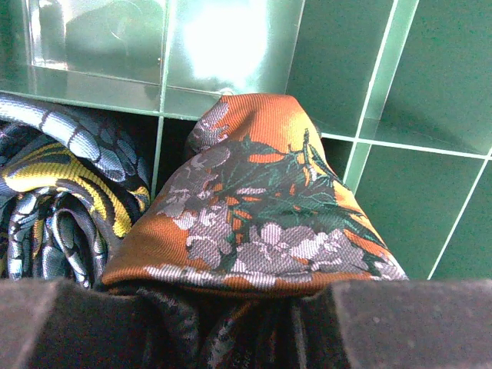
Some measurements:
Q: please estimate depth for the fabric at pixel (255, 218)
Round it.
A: 0.07 metres.
